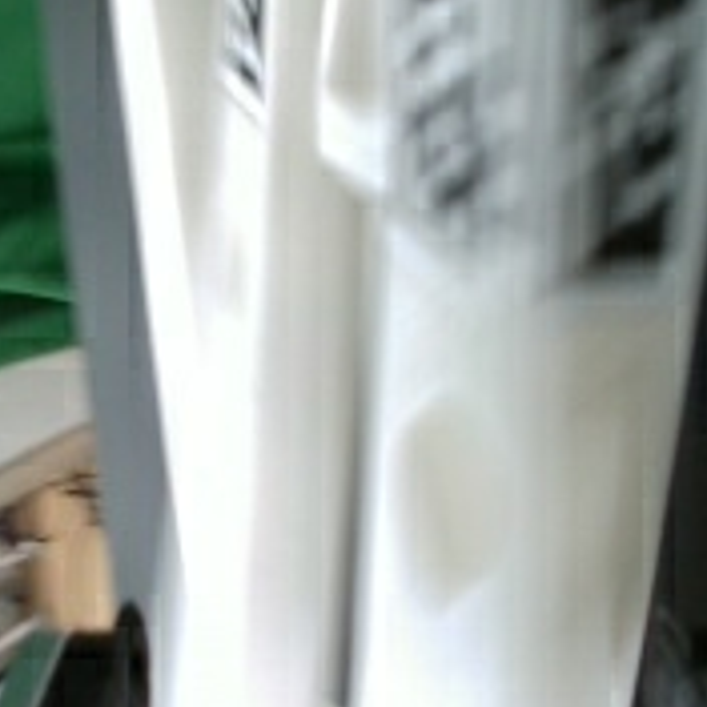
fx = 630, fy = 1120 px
Based on this photo, what's the distance between the surface at <146, 158> and the surface at <696, 472> in millimetres? Digits only.

147

From this vantage point, how far off is the surface at <146, 158> in millimetres? Digits only.

184

Give me the range from the camera to the surface at <134, 331>. Report lengths in millimetres. Digits only.

267

